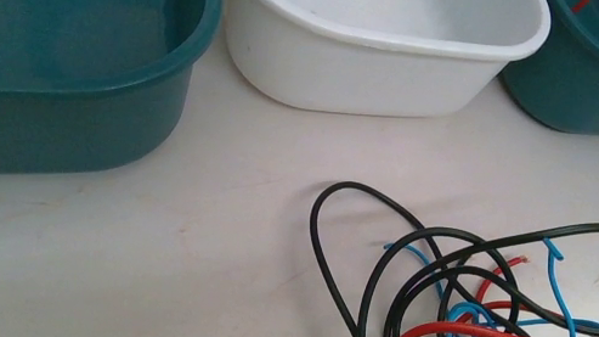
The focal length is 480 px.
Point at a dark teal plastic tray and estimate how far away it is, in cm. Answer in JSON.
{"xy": [82, 22], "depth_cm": 22.0}
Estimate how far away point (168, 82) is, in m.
0.15
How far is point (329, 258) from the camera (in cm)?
20.6
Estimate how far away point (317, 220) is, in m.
0.21
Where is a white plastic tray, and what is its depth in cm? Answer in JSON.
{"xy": [391, 17], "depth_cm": 29.6}
